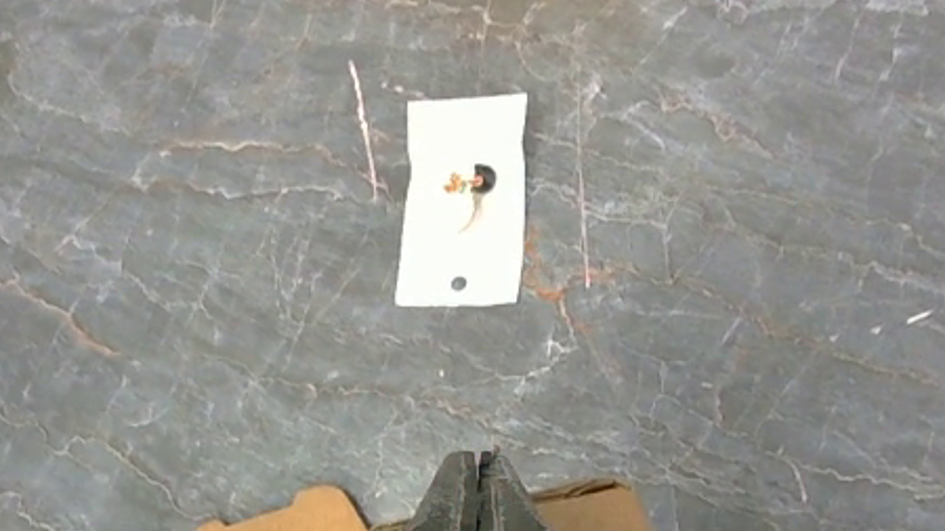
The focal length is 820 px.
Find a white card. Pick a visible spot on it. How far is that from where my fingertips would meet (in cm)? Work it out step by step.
Where the fingertips would meet: at (475, 477), depth: about 14.9 cm
White card: at (465, 200), depth: about 29.5 cm
Forward = object depth - fingertip depth = 29.5 - 14.9 = 14.6 cm
Right of the fingertips: about -0.6 cm
Down from the fingertips: about -8.2 cm
Total distance = sqrt(forward^2 + right^2 + down^2) = sqrt(14.6^2 + (-0.6)^2 + (-8.2)^2) = 16.8 cm
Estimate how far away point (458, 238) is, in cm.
29.4
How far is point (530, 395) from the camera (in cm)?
27.0
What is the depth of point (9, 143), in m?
0.36
